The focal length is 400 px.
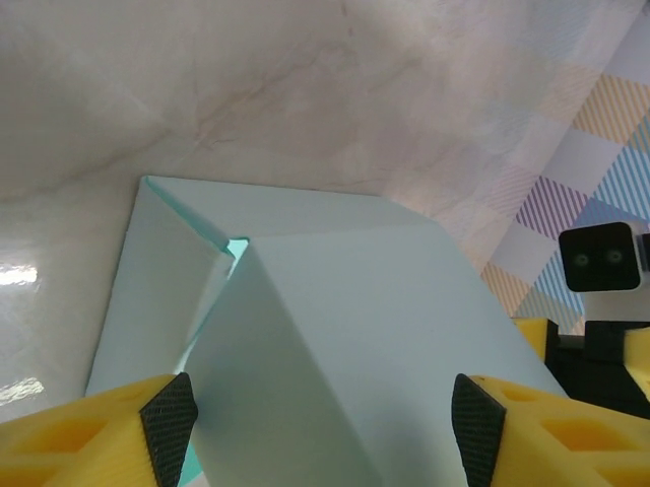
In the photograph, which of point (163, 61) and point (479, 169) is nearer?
point (163, 61)

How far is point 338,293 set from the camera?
0.362 feet

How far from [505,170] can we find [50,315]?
1.428 feet

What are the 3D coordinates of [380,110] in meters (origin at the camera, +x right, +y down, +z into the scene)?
(0.029, -0.063, 0.186)

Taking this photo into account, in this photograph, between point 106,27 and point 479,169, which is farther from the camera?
point 479,169

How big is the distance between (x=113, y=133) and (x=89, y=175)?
1.2cm

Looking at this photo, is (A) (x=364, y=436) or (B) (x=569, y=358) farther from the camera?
(B) (x=569, y=358)

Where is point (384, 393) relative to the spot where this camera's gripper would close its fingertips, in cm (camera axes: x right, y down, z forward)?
(1.5, 0.1, 0.4)

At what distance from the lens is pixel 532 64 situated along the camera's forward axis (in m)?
0.318

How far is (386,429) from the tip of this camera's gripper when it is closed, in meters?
0.016

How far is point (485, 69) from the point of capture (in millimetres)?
253

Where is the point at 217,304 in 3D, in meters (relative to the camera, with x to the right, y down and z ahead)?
(-0.026, 0.015, 0.101)

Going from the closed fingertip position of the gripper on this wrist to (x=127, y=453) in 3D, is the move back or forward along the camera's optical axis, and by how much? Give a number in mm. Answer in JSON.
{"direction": "back", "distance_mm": 29}

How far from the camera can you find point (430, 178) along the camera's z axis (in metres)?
0.278

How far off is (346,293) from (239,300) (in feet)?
0.102

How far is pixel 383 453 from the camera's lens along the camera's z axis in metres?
0.084

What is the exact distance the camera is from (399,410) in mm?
96

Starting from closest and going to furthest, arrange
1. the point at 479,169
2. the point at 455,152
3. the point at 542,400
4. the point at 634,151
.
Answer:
the point at 542,400
the point at 455,152
the point at 479,169
the point at 634,151

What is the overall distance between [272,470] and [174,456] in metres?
0.023

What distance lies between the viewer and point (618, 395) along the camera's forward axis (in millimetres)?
219

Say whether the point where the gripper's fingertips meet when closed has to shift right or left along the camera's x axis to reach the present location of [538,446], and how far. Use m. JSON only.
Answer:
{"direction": "right", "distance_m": 0.033}

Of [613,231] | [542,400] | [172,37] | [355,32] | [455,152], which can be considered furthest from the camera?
[455,152]

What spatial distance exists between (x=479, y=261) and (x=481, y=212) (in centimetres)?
18.7

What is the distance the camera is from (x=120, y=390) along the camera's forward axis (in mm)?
80

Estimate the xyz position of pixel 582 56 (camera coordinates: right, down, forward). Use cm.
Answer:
(28.8, -20.6, 43.1)

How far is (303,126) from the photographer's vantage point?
0.498 ft

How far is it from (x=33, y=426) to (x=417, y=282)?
11.8cm
